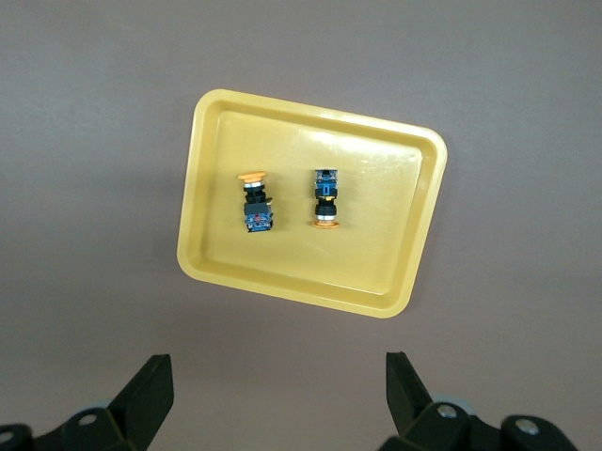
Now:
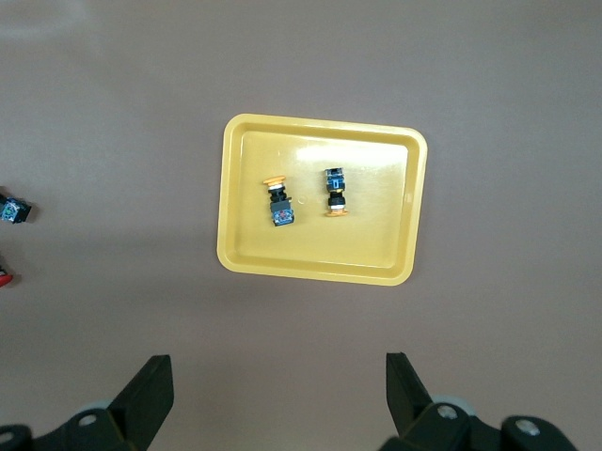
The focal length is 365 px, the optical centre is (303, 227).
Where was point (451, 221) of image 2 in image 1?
[464, 248]
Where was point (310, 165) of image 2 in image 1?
[299, 161]
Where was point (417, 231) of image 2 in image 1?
[420, 257]
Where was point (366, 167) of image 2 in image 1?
[367, 171]
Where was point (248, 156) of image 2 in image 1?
[224, 142]
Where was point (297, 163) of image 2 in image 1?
[283, 156]
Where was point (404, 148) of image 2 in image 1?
[418, 152]
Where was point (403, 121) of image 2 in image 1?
[421, 118]
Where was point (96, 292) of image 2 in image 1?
[38, 283]
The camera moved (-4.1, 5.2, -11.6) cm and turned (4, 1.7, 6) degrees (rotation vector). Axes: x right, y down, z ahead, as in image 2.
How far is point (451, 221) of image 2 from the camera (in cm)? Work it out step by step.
Match in image 1: (464, 248)
Lens distortion: small
Without the rotation = (464, 248) rotated by (-4, -1.7, -6) degrees = (455, 257)
Disparity in y = 257 - 221 = 36 px
Pixels from centre = 257 - 227 = 30 px
Depth = (focal length * move down - pixels from centre * move ahead) / disparity = (365 * 5.2 - 30 * (-11.6)) / 36 = (1898 - (-348)) / 36 = 2246 / 36 = 62.4 cm
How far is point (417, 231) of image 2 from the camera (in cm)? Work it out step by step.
Match in image 1: (420, 257)
Lens distortion: small
Without the rotation = (420, 257) rotated by (-4, -1.7, -6) degrees = (413, 271)
Disparity in y = 271 - 231 = 40 px
Pixels from centre = 271 - 227 = 44 px
Depth = (focal length * move down - pixels from centre * move ahead) / disparity = (365 * 5.2 - 44 * (-11.6)) / 40 = (1898 - (-510.4)) / 40 = 2408.4 / 40 = 60.2 cm
